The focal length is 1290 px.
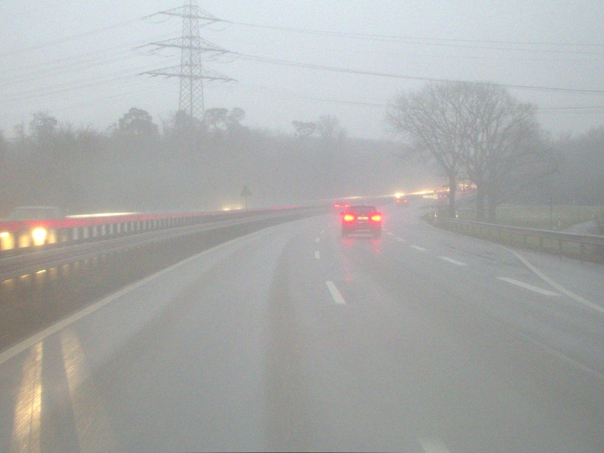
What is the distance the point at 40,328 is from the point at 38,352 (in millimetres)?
2193

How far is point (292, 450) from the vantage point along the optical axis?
27.0ft

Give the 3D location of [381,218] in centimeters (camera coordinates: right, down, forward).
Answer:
(377, -40, 6131)

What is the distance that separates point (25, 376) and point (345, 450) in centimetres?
437

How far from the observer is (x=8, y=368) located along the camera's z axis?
11.9 meters

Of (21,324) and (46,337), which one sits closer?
(46,337)

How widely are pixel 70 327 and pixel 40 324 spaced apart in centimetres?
36

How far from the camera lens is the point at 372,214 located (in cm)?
6121

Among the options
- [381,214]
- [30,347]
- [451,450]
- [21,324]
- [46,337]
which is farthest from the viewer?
[381,214]

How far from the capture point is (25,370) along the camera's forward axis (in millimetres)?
11682

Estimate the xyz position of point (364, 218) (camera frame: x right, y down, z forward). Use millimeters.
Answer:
(2982, -407, 61242)

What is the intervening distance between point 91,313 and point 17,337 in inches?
126

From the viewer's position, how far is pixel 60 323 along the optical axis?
52.3 ft

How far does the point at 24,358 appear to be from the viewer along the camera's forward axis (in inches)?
497

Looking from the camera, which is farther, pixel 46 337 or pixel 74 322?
pixel 74 322

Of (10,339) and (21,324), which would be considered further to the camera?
(21,324)

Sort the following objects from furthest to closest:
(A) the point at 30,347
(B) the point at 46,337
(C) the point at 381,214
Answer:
(C) the point at 381,214
(B) the point at 46,337
(A) the point at 30,347

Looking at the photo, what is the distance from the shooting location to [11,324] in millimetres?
15367

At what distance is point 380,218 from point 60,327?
1816 inches

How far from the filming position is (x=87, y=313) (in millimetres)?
17518

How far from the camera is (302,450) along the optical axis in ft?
27.2

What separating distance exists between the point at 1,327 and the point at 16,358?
99.5 inches

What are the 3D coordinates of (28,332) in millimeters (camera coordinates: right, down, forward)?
(-3150, 1215, 14863)
